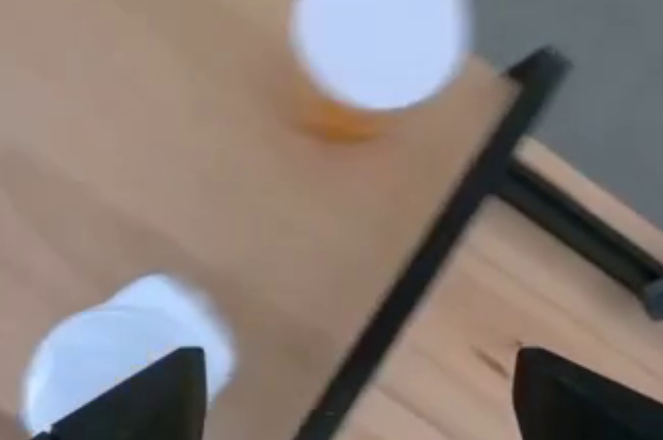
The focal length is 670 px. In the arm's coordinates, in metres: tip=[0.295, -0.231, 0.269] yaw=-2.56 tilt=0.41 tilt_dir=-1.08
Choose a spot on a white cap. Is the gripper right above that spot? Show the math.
White cap: at (380, 7)
Going straight down, the gripper lands at: (320, 326)
Offset right in the image ≈ 0.011 m
Offset up in the image ≈ 0.085 m
Image right, in the arm's axes = (cos(yaw), sin(yaw)) = (cos(-2.56), sin(-2.56)) = (-0.836, -0.549)
Image up, in the arm's axes = (-sin(yaw), cos(yaw)) = (0.549, -0.836)
Move = offset right * image right + offset up * image up = 0.011 * (-0.836, -0.549) + 0.085 * (0.549, -0.836) = (0.037, -0.077) m
Goal = tip + move = (0.295, -0.231) + (0.037, -0.077) = (0.332, -0.308) m
Distance to move = sqrt(0.037^2 + (-0.077)^2) = 0.085 m
Lined up (within 0.02 m)? 0.085 >= 0.02, so no
